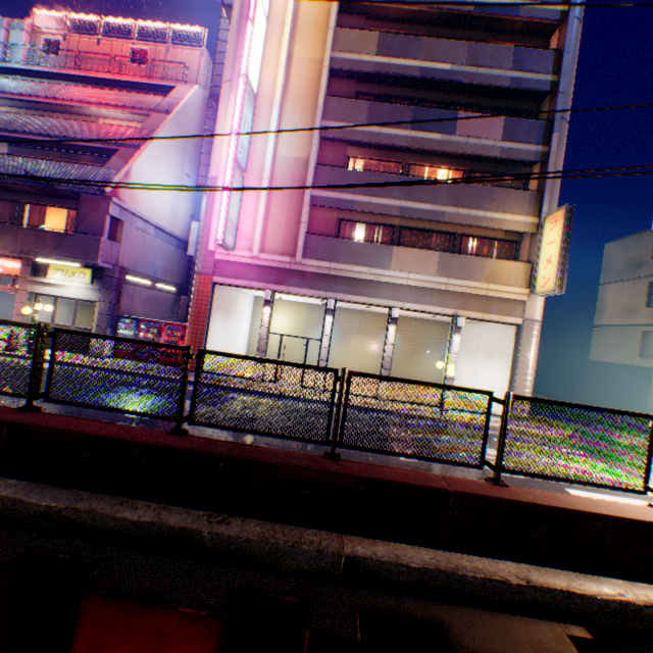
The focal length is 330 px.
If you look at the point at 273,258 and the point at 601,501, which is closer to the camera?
the point at 601,501

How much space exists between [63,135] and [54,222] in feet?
15.2

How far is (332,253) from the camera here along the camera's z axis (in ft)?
48.0

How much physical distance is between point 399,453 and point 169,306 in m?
19.5

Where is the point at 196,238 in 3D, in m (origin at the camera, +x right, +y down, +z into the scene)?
(-8.02, -5.44, 20.14)

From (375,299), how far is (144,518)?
39.9 feet

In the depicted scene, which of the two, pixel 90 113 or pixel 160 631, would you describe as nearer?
pixel 160 631

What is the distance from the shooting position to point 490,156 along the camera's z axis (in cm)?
1445

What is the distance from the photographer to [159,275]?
19016 millimetres

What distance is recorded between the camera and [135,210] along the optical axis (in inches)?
629

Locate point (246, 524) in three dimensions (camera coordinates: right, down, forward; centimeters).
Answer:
(-101, 251, 413)

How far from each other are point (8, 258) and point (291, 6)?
17536mm

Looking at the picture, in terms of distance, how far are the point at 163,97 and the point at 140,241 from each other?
32.5ft

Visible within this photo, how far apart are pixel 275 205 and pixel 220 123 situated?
4.66 meters

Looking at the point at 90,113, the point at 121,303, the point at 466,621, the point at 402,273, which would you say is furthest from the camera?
the point at 90,113

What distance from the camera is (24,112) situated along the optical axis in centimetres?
2006

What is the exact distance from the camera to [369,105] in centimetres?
1464

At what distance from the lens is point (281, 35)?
15000 mm

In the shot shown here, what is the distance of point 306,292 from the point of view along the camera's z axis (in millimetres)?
14852

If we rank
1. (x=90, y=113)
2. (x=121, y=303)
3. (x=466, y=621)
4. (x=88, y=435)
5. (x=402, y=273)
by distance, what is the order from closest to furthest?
(x=466, y=621) < (x=88, y=435) < (x=402, y=273) < (x=121, y=303) < (x=90, y=113)

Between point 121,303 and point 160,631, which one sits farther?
point 121,303

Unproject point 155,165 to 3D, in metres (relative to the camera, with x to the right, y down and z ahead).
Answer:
(-9.00, -8.47, 17.20)

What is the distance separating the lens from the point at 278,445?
320 inches
